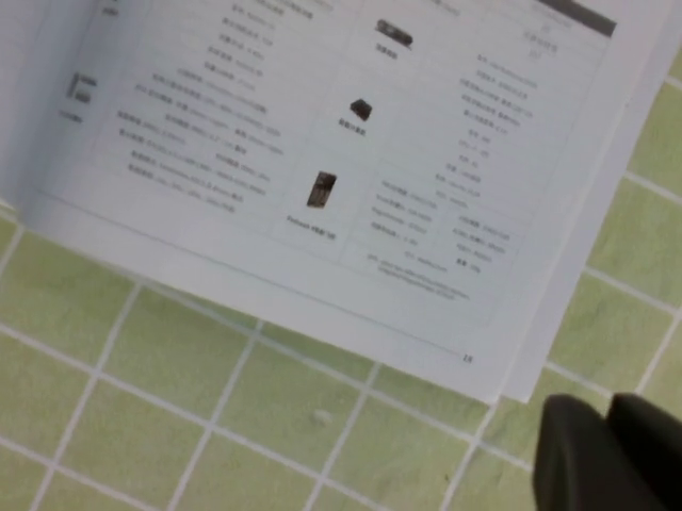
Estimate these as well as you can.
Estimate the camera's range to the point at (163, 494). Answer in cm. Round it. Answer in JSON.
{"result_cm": 26}
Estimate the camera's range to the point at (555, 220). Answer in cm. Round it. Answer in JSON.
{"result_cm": 26}
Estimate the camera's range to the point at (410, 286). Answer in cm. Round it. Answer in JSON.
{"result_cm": 25}
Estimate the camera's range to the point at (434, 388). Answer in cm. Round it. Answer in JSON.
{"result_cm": 26}
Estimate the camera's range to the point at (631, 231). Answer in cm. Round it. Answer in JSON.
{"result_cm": 26}
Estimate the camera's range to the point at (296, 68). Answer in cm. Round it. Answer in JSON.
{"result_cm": 24}
